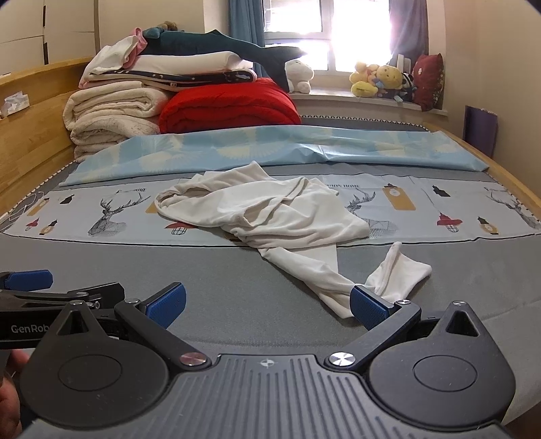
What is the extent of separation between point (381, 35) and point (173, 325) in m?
2.437

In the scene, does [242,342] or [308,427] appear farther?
[242,342]

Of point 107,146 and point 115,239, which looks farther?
point 107,146

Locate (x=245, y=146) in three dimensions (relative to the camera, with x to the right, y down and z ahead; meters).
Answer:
(-0.076, -0.279, 0.852)

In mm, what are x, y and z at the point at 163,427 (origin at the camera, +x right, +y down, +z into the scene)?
(-20, 38, 34)

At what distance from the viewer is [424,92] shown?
1.134 metres

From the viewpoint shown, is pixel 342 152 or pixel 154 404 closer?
pixel 154 404

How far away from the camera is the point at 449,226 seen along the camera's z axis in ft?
1.538

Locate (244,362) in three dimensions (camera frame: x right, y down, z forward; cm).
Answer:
(-0.6, 3.4, 5.7)

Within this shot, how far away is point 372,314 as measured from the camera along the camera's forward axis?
103 mm

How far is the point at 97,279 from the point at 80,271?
6.3cm

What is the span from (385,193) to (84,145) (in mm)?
1318

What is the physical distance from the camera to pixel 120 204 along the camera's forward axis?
2.102ft

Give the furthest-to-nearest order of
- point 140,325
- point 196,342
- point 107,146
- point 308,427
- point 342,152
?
1. point 107,146
2. point 342,152
3. point 196,342
4. point 140,325
5. point 308,427

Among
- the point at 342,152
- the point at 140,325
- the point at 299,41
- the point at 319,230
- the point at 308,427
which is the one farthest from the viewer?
the point at 299,41

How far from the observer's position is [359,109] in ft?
4.182

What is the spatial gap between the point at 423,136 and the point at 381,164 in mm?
384

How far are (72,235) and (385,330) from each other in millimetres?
716

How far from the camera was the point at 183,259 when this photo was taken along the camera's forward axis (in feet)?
1.459

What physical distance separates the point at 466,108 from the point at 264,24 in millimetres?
1794

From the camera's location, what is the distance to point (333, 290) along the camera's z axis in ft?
1.044

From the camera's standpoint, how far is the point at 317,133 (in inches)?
35.43

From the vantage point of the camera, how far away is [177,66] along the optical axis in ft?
2.899
